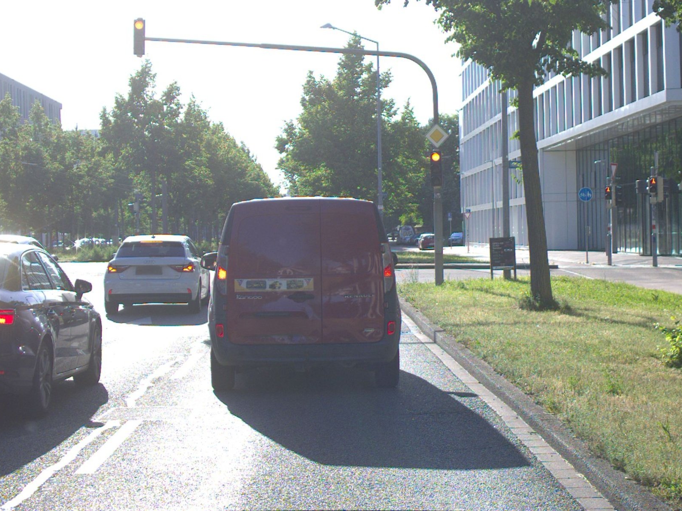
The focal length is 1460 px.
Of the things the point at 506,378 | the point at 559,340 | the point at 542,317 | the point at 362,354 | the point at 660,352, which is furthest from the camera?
the point at 542,317

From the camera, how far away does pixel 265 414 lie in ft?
39.6

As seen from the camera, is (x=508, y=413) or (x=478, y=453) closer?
(x=478, y=453)

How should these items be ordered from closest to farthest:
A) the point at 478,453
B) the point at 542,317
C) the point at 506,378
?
1. the point at 478,453
2. the point at 506,378
3. the point at 542,317

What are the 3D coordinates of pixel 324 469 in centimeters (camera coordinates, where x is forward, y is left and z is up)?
(921, 11, -134)

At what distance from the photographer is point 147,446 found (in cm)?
1021

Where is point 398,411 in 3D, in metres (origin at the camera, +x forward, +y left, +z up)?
(12.10, -0.48, -1.28)

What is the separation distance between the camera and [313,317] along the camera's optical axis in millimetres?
12891

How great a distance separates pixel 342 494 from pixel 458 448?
1.97m

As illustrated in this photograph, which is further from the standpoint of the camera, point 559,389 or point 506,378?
point 506,378

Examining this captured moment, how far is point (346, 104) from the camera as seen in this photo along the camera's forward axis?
76.8m

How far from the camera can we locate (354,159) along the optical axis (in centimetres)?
7652

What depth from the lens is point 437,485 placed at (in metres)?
8.62

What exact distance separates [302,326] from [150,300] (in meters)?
13.6

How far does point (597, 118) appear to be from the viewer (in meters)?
78.0

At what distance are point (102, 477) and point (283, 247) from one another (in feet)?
14.0

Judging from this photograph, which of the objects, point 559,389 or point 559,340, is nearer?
point 559,389

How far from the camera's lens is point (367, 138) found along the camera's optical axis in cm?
7735

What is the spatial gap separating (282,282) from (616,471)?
4.95 m

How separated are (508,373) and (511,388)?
3.48ft

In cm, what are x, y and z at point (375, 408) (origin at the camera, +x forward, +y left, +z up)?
(1229, -29, -128)

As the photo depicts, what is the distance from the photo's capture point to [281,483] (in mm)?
8647

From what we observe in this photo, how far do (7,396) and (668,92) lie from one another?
54.5 m
